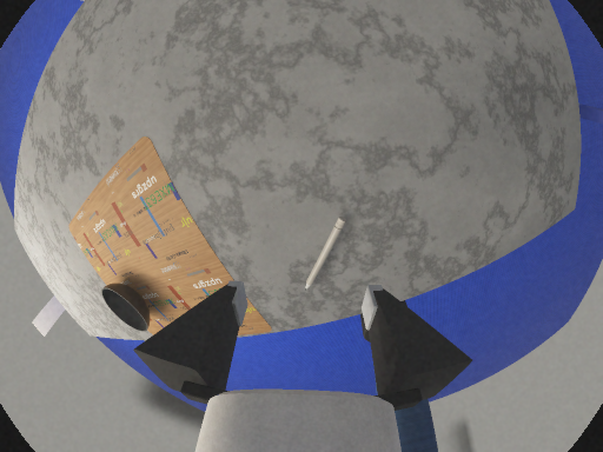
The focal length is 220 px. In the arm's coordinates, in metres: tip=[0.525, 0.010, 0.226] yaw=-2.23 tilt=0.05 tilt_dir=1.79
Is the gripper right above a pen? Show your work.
Pen: at (325, 251)
Going straight down, the gripper lands at: (312, 198)
Gap right in the image ~ 0.018 m
Gap up in the image ~ -0.064 m
Image right, in the arm's axes = (cos(yaw), sin(yaw)) = (cos(-2.23), sin(-2.23)) = (-0.612, -0.790)
Image up, in the arm's axes = (-sin(yaw), cos(yaw)) = (0.790, -0.612)
Move = gap right * image right + gap up * image up = 0.018 * (-0.612, -0.790) + (-0.064) * (0.790, -0.612) = (-0.062, 0.025) m
Target = tip + move = (0.525, 0.010) + (-0.062, 0.025) = (0.463, 0.035) m
Length of the move = sqrt((-0.062)**2 + 0.025**2) = 0.067 m
Lined up (within 0.02 m)? 0.067 >= 0.02, so no
